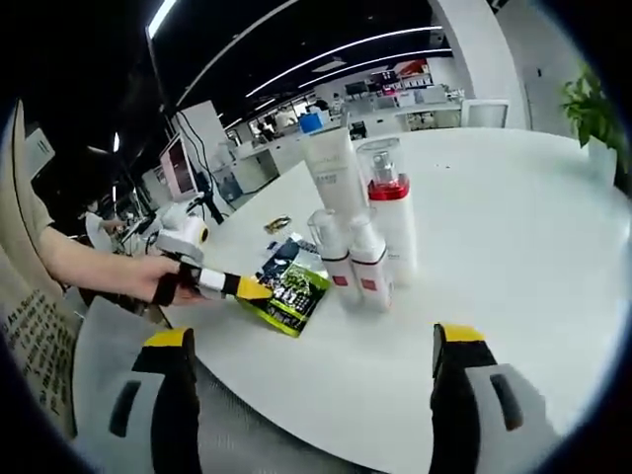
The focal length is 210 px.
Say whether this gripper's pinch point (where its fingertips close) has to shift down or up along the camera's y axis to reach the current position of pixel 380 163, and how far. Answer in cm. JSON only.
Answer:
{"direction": "up", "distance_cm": 12.1}

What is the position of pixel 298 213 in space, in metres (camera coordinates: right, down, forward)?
(-0.037, -0.059, 0.521)

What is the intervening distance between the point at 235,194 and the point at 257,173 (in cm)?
56.4

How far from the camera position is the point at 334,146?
184 millimetres

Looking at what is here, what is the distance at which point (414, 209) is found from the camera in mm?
354

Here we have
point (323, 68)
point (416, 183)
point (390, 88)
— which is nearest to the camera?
point (416, 183)

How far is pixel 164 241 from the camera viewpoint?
23.7cm

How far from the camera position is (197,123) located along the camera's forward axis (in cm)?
333.9

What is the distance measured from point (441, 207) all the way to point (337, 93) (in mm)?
5372

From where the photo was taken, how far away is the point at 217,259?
48.5 centimetres

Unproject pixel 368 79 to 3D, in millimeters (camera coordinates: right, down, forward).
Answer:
(1286, -3666, 3695)

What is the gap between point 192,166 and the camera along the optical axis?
23.90 inches

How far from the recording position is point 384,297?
0.657 ft

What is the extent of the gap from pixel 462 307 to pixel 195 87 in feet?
15.598

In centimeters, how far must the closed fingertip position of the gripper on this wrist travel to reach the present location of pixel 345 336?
10.3

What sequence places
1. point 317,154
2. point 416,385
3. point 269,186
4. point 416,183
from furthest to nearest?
point 269,186 → point 416,183 → point 317,154 → point 416,385

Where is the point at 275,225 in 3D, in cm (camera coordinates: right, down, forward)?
(-9.6, -2.9, 51.7)

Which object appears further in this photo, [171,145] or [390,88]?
[390,88]

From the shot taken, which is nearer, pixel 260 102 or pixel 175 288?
pixel 175 288

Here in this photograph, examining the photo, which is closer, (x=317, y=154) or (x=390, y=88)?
(x=317, y=154)

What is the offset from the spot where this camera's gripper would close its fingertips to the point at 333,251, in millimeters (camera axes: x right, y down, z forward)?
(7, -42, 67)

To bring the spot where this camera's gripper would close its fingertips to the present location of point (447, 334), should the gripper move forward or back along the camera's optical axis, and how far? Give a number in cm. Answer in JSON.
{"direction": "back", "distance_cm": 5.1}

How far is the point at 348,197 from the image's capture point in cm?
20.7

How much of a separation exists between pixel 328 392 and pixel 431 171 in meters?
0.525

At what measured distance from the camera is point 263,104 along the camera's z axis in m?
4.466

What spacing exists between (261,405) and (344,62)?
574.6 centimetres

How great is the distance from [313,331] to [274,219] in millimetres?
371
